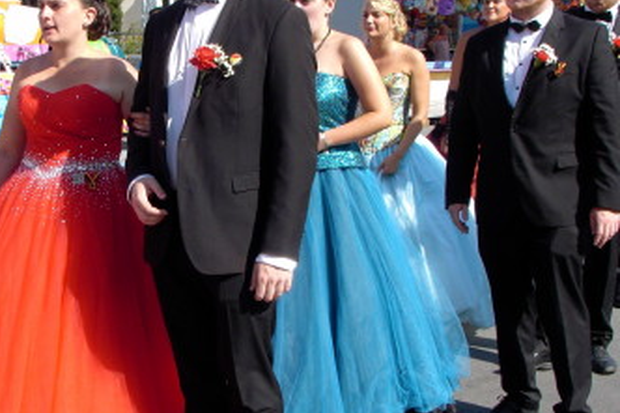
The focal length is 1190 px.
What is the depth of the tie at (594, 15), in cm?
505.2
